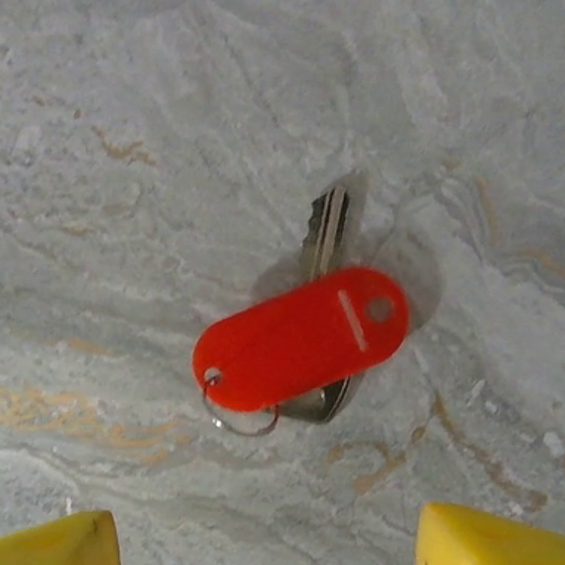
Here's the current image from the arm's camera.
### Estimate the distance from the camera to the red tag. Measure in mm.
125mm

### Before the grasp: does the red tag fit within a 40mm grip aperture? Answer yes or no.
yes

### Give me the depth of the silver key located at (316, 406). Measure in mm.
131mm

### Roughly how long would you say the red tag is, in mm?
48mm

